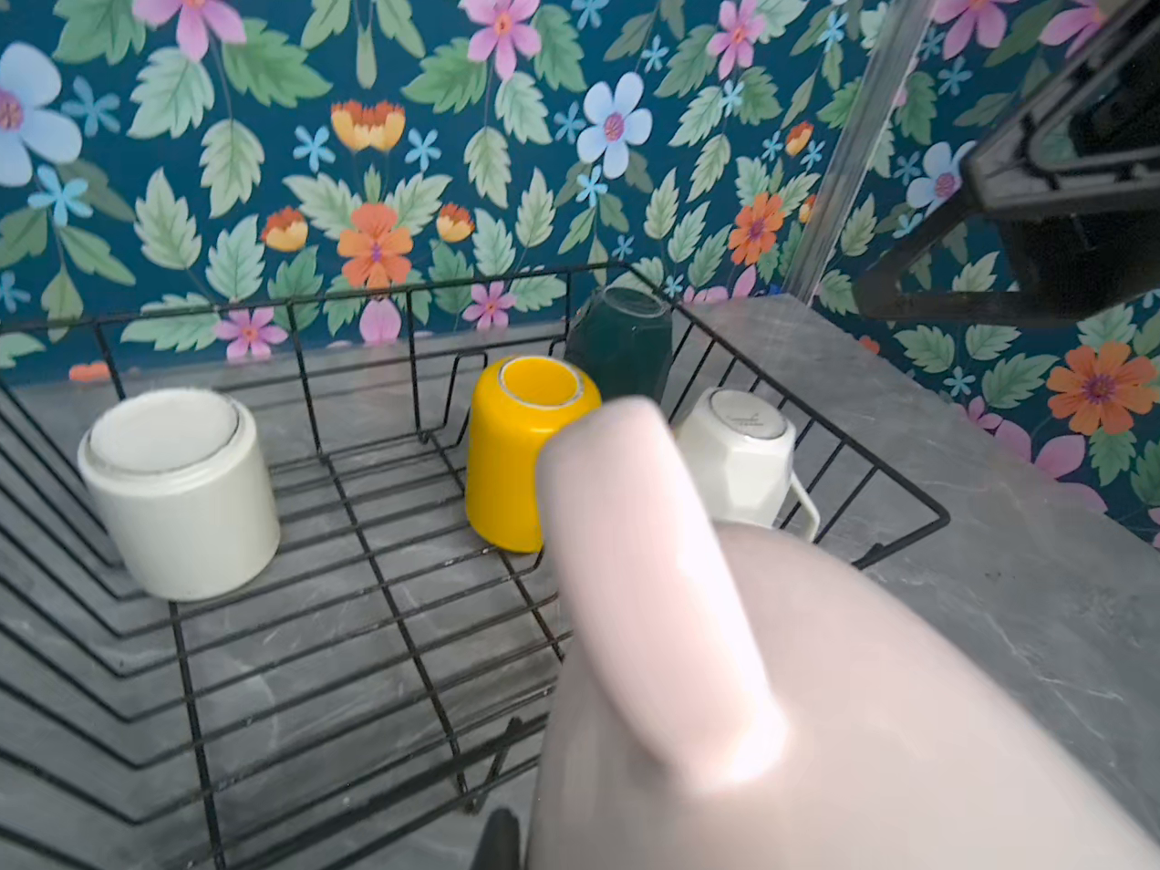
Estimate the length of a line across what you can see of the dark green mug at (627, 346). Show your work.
Actual span ≈ 7.1 cm
Endpoints: (570, 333), (670, 356)
Apparent span = sqrt((670 - 570)^2 + (356 - 333)^2) = 103 px
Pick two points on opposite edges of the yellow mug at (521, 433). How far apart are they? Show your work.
Actual span ≈ 11.7 cm
Endpoints: (480, 534), (553, 358)
Apparent span = sqrt((553 - 480)^2 + (534 - 358)^2) = 191 px
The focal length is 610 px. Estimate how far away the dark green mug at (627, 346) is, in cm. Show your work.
Distance = focal length * actual span / apparent span = 610 * 7.1 / 103 = 42.0 cm
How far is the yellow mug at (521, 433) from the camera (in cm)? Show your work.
Distance = focal length * actual span / apparent span = 610 * 11.7 / 191 = 37.4 cm
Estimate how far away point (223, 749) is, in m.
0.309
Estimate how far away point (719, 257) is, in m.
0.799
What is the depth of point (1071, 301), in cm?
21.7
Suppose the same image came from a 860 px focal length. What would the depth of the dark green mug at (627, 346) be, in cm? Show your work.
Distance = focal length * actual span / apparent span = 860 * 7.1 / 103 = 59.3 cm
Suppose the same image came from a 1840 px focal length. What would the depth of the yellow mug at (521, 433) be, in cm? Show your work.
Distance = focal length * actual span / apparent span = 1840 * 11.7 / 191 = 112.7 cm
